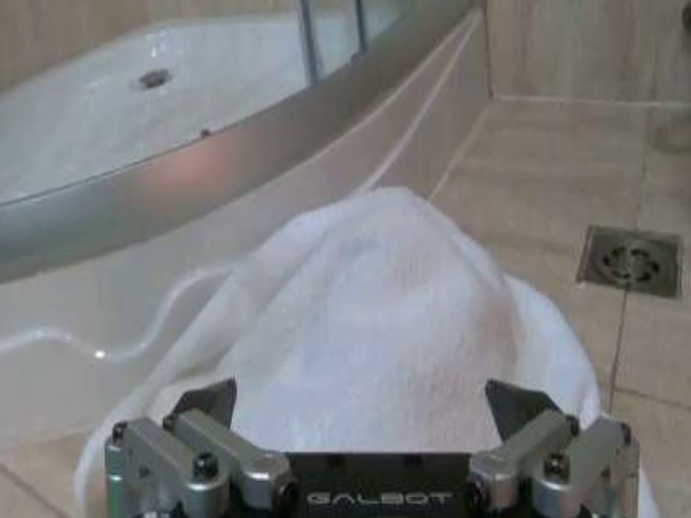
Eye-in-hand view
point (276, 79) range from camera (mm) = 951
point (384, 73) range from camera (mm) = 628
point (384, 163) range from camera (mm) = 633
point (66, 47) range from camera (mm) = 1100
